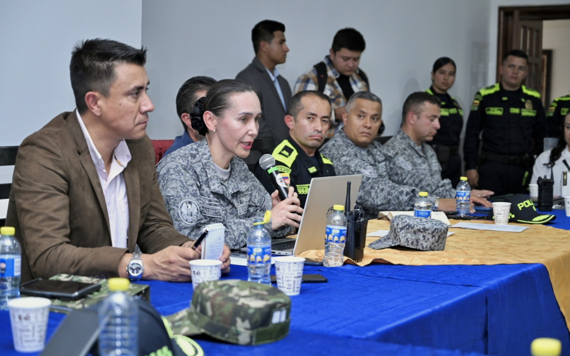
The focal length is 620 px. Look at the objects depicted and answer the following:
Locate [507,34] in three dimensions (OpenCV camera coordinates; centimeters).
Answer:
(271, -175, 754)

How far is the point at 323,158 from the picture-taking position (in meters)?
3.39

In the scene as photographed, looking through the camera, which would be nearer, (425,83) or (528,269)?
(528,269)

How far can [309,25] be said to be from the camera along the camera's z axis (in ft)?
17.6

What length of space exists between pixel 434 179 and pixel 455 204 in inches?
28.0

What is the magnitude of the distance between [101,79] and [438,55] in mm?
5702

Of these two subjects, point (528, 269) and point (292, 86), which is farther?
point (292, 86)

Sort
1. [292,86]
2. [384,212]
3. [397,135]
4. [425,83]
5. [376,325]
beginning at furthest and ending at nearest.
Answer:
[425,83]
[292,86]
[397,135]
[384,212]
[376,325]

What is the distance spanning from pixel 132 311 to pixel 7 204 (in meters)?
2.13

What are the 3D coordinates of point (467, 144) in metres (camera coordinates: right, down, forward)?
(1.79, -0.33, 6.08)

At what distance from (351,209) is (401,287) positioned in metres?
0.43

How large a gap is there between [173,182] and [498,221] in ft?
5.44

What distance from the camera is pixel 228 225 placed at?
2148 mm

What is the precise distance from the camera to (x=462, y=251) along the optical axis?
2.20 meters

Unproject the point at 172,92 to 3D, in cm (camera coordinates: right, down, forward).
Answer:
(-78, -59, 426)

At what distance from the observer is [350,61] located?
5039 mm

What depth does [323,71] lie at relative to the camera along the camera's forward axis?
196 inches

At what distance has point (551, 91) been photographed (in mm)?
10555

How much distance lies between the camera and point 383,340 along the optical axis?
50.9 inches

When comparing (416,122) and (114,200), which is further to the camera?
(416,122)

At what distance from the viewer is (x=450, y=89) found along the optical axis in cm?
713

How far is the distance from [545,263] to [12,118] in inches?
94.8

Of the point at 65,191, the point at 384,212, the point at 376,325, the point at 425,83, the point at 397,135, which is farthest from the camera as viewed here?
the point at 425,83
